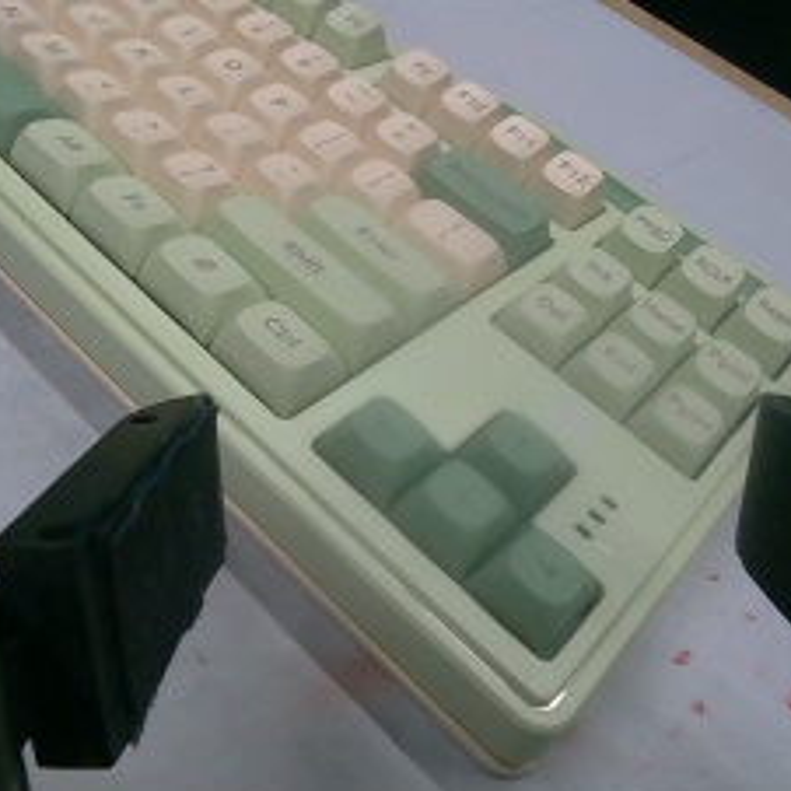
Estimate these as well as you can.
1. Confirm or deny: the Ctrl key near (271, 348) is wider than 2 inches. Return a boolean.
false
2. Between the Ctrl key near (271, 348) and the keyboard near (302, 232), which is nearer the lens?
the Ctrl key
